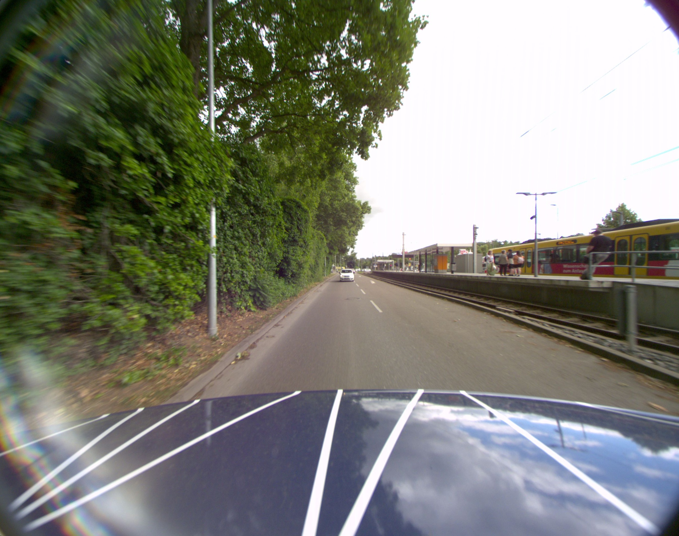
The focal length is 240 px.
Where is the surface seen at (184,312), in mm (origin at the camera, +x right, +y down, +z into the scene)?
(-2651, 700, 4032)

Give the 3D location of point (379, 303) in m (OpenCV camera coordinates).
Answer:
(1.82, 1.54, 11.04)

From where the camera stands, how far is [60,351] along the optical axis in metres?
2.58

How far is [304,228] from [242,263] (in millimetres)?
6532

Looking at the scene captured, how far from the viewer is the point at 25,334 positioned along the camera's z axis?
2413 millimetres

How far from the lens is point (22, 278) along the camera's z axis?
2.16 meters

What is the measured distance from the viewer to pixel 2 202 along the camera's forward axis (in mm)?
2184

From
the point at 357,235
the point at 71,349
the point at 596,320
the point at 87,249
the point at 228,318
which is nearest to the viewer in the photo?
the point at 71,349

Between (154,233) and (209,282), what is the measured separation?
157 centimetres

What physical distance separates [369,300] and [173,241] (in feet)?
31.0

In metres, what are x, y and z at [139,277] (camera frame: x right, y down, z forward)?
(-2.54, 0.08, 3.01)

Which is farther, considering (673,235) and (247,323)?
(673,235)

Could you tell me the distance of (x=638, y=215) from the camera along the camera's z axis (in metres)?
27.0

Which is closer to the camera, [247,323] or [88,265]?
[88,265]

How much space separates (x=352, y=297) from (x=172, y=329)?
1066cm

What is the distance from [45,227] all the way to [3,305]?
95cm

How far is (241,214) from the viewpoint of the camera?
609 centimetres

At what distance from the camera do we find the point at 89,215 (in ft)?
9.25

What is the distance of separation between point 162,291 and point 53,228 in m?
1.23

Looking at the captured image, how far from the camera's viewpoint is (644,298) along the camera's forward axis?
21.8 feet

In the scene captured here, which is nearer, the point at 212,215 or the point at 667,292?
the point at 212,215

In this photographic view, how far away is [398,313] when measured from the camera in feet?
28.1

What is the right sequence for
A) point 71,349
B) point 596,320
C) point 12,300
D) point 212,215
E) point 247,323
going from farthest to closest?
point 596,320 → point 247,323 → point 212,215 → point 71,349 → point 12,300
